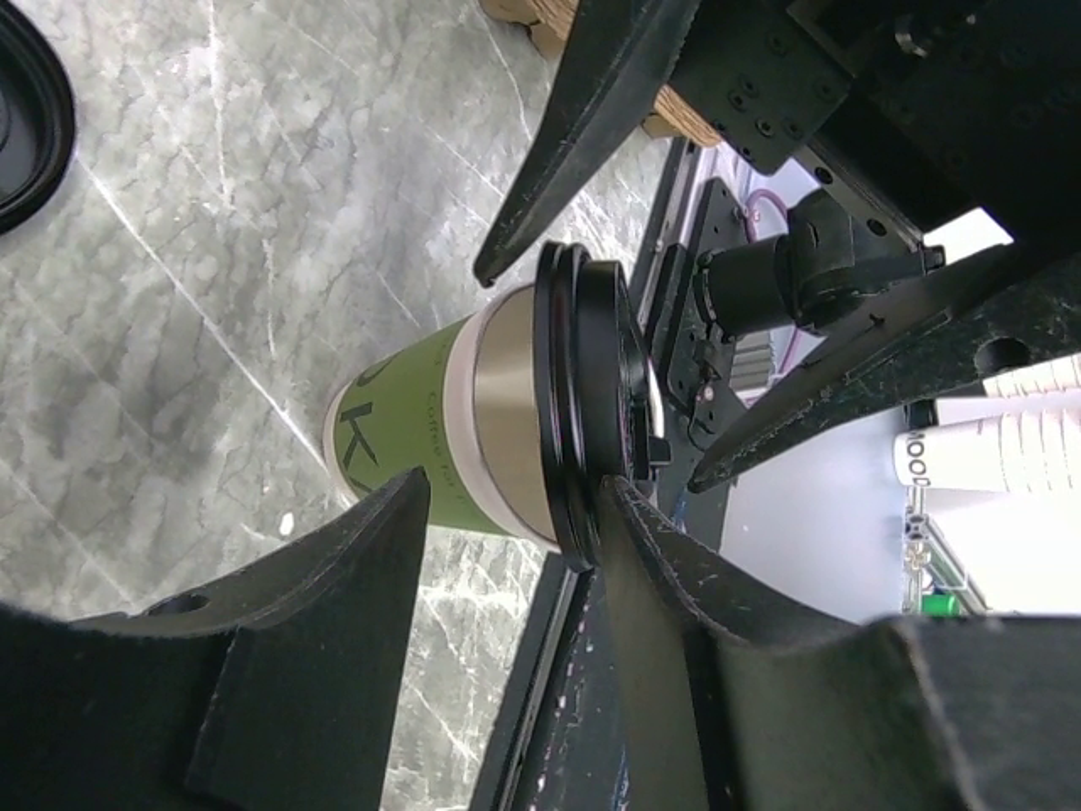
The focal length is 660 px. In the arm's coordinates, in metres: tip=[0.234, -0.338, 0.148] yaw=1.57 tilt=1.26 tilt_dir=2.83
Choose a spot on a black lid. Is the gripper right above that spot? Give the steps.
Black lid: pixel (36, 88)
Where the gripper would land: (512, 488)
Offset right in the image ≈ -0.094 m
Offset up in the image ≈ 0.116 m
Image right, in the arm's axes = (cos(yaw), sin(yaw)) = (cos(1.57), sin(1.57)) = (0.001, 1.000)
Image up, in the arm's axes = (-sin(yaw), cos(yaw)) = (-1.000, 0.001)
Move = offset right * image right + offset up * image up = -0.094 * (0.001, 1.000) + 0.116 * (-1.000, 0.001) = (-0.116, -0.094) m
New position = tip + move = (0.234, -0.338) + (-0.116, -0.094) = (0.118, -0.432) m
Distance to move = sqrt((-0.116)^2 + (-0.094)^2) = 0.149 m
Lined up (within 0.02 m)? 0.149 >= 0.02, so no
